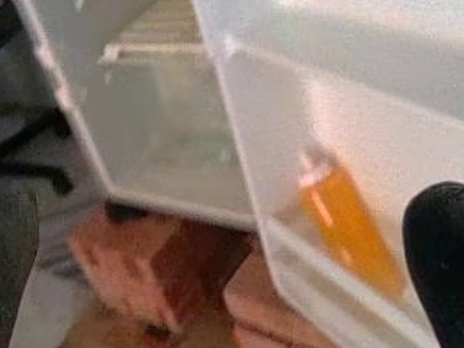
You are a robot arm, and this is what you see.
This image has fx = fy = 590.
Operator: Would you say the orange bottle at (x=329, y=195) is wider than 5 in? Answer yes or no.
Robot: no
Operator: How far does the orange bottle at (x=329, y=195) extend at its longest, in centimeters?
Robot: about 16.3 cm
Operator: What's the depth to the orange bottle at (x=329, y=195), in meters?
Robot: about 0.632 m
